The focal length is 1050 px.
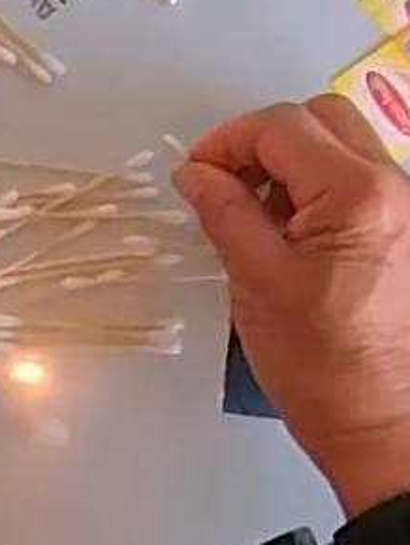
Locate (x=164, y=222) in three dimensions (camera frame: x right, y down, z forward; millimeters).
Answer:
(-15, -18, 391)

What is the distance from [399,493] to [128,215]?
14.8 centimetres

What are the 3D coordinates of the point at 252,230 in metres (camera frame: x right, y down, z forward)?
(0.015, -0.014, 0.341)

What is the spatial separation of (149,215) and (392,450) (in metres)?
0.133

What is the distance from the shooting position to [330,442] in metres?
0.324

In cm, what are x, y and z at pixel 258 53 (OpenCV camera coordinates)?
(2.0, -8.2, 39.9)

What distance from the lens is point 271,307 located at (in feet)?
1.080

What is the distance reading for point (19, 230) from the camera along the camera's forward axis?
0.386m

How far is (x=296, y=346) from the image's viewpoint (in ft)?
1.060

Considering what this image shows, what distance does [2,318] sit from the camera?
382 millimetres

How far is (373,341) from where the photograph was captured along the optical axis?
32.2 cm

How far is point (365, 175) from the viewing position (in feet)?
1.043

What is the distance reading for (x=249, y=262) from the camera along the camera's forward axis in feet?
1.106

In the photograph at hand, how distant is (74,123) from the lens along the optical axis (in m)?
0.394

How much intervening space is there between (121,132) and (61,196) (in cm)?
3.3
